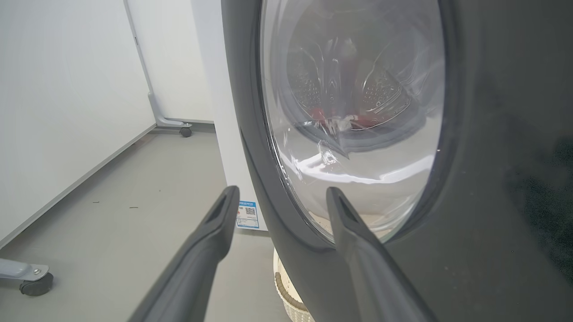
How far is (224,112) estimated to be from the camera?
0.401 m

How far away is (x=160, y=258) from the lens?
488 millimetres
